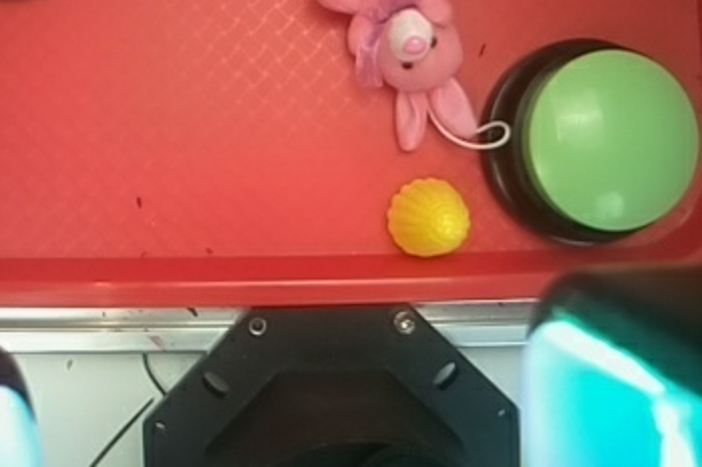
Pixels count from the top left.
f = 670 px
Where in the image do you see the small pink plush bunny, and how far from the camera (in inches)? (403, 37), 11 inches
